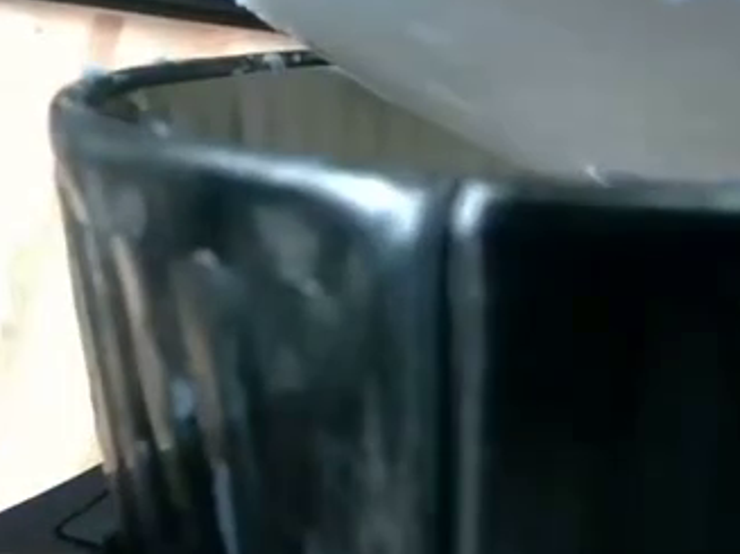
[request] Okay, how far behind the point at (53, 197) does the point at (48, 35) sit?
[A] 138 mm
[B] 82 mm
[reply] [B] 82 mm
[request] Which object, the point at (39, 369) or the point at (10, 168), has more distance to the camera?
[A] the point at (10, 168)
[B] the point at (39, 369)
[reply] [A] the point at (10, 168)
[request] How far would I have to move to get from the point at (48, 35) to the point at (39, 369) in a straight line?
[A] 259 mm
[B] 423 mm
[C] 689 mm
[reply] [A] 259 mm
